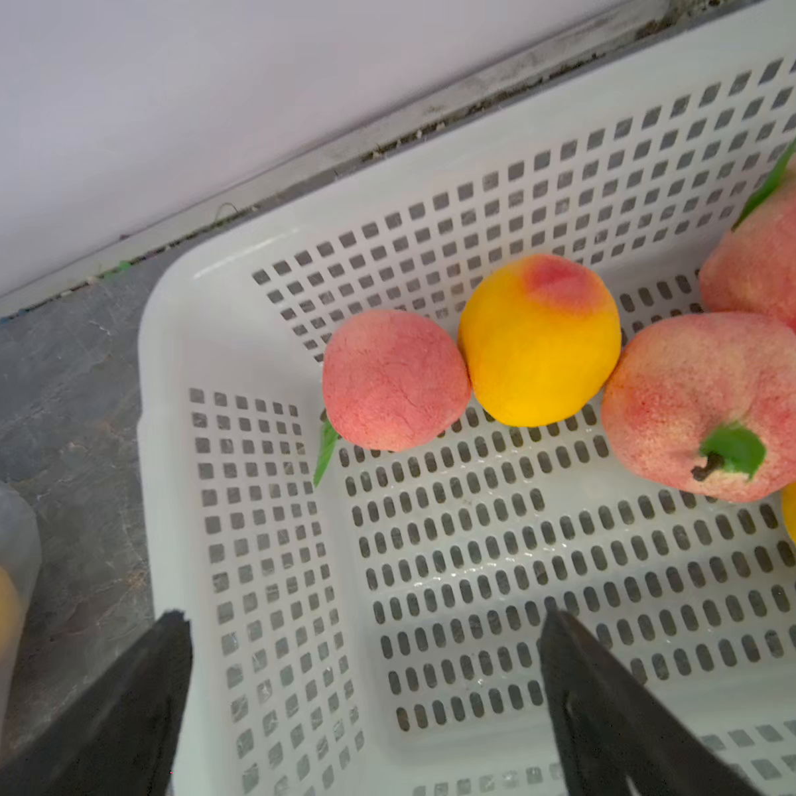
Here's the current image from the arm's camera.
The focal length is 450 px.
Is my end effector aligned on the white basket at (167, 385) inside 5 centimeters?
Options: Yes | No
No
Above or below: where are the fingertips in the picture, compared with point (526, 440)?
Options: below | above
below
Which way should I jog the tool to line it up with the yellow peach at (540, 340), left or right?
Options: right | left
right
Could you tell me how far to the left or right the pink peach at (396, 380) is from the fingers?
1.3 centimeters right
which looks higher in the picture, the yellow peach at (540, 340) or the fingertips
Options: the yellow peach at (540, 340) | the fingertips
the yellow peach at (540, 340)
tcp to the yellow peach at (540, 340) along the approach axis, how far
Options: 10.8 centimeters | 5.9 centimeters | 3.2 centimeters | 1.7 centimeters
10.8 centimeters
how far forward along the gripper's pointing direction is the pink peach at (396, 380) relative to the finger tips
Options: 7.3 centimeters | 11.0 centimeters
11.0 centimeters
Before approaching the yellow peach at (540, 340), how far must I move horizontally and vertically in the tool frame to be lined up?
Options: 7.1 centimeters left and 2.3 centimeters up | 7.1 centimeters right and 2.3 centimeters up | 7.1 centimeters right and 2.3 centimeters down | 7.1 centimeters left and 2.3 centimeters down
7.1 centimeters right and 2.3 centimeters up
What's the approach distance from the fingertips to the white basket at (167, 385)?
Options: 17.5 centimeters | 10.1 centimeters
10.1 centimeters
